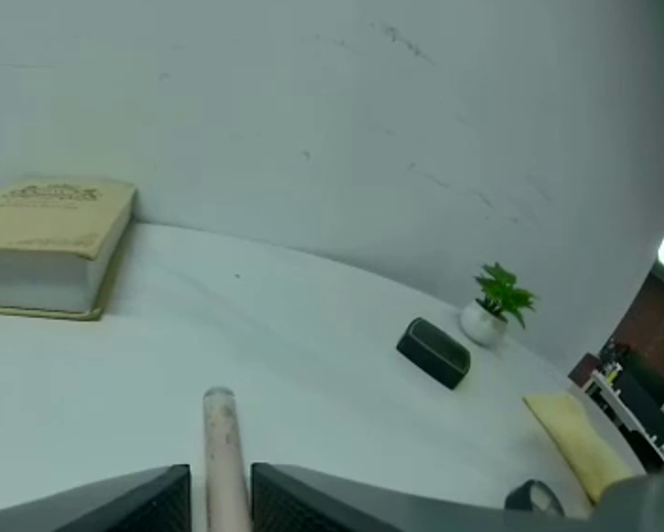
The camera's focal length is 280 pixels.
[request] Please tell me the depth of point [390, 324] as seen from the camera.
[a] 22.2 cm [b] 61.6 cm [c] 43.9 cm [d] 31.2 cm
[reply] d
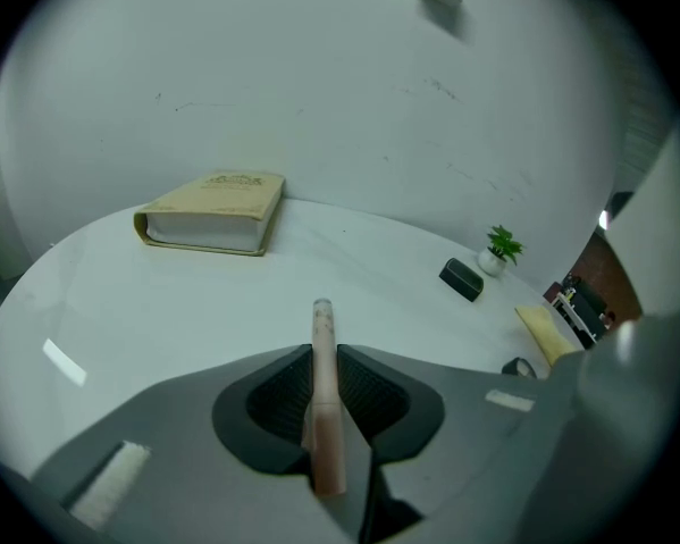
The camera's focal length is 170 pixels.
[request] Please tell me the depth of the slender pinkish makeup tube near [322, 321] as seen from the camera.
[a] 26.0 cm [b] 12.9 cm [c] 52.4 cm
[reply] b
